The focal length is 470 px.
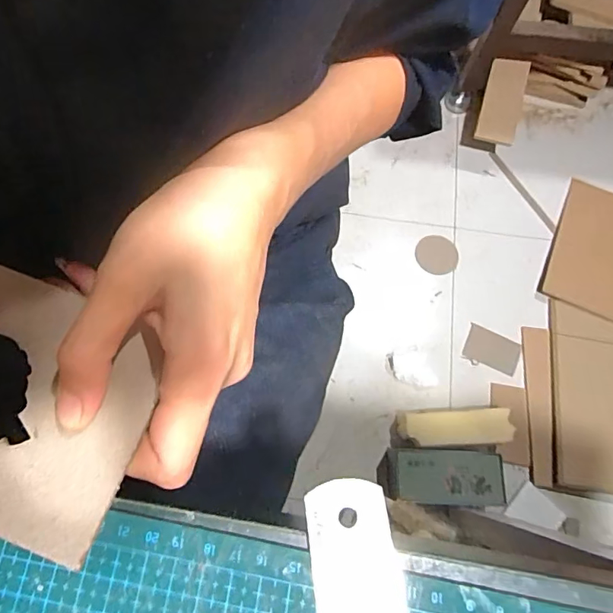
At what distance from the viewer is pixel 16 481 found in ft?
0.54

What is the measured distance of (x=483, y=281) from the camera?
41.09 inches

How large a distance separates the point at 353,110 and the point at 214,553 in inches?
9.03

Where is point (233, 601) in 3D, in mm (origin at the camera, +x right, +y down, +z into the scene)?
(-25, 98, 161)

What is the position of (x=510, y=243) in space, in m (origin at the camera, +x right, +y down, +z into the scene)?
(0.452, -0.143, 1.070)

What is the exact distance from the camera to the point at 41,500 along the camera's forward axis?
16.3 cm

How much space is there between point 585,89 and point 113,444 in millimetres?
1333

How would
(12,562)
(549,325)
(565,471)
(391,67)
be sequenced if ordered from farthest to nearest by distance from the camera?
(549,325), (565,471), (391,67), (12,562)

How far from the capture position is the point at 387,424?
933 millimetres

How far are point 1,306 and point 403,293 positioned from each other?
902 mm

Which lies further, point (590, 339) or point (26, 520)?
point (590, 339)

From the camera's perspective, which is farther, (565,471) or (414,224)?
(414,224)

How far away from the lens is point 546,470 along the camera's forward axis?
91.7cm

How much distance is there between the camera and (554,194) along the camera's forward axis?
1125 millimetres

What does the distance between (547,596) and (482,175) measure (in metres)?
1.09

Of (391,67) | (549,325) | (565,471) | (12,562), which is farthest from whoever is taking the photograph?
(549,325)

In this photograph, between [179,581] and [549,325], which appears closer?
[179,581]

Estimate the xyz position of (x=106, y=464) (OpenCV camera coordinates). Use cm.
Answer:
(-7.3, 5.7, 16.9)

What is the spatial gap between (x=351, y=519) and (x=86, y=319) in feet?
0.39

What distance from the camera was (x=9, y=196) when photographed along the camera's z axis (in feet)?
0.77

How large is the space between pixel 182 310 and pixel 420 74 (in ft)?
0.77

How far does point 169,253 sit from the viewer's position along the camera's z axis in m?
0.17

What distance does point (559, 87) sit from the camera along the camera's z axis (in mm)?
1187
